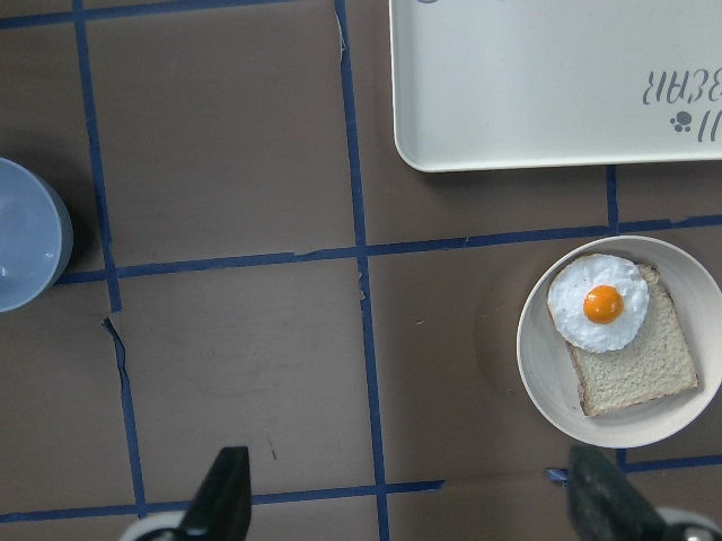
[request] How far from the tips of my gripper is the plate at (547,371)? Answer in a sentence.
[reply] Distance is 14.7 in.
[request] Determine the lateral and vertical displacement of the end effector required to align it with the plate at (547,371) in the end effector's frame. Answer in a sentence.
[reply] It's 6.3 in right and 2.9 in down in the gripper's frame.
